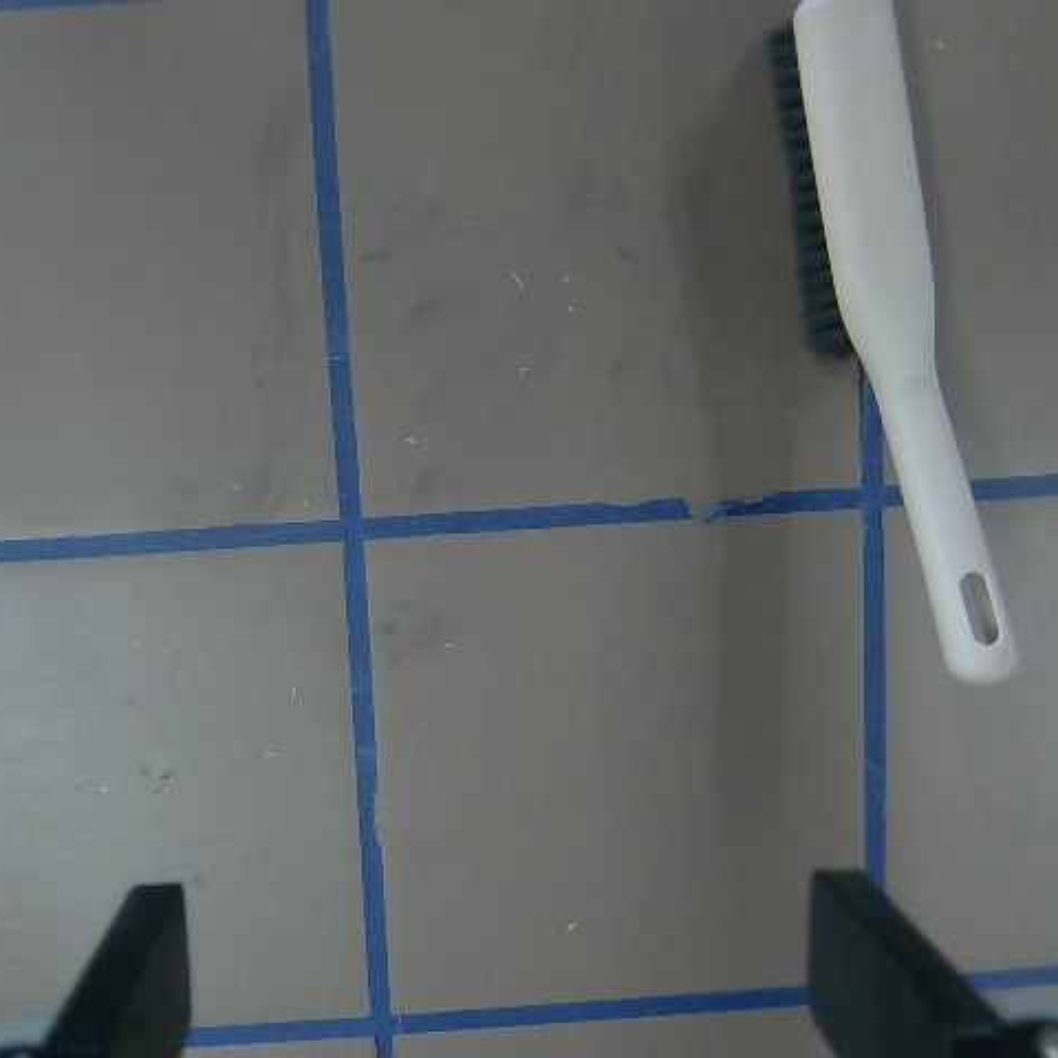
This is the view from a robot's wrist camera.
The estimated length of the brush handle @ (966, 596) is 12.0 cm.
